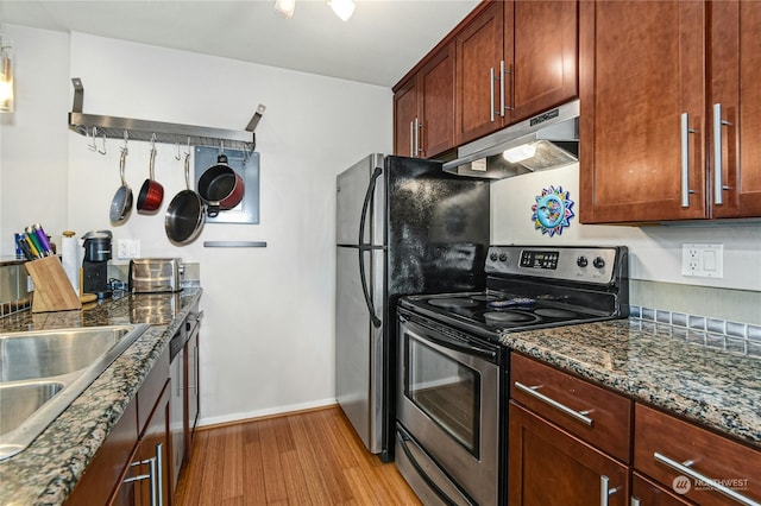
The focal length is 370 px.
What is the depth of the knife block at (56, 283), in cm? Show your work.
Edge pixels: (48, 256), (58, 311)
Actual size: about 24.2 cm
Size in the image = sqrt((58 - 48)^2 + (311 - 256)^2) = 56 px
Distance from the camera = focal length * actual size / size in the image = 370 * 24.2 / 56 = 159.9 cm
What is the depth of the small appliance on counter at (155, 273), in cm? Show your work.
Edge pixels: (128, 275), (181, 275)
Actual size: about 30.5 cm
Size in the image = 181 - 128 = 53 px
Distance from the camera = focal length * actual size / size in the image = 370 * 30.5 / 53 = 212.9 cm
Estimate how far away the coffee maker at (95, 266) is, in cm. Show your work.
Edge pixels: (99, 230), (97, 295)
Actual size: about 33.9 cm
Size in the image = sqrt((99 - 97)^2 + (295 - 230)^2) = 65 px
Distance from the camera = focal length * actual size / size in the image = 370 * 33.9 / 65 = 193.0 cm
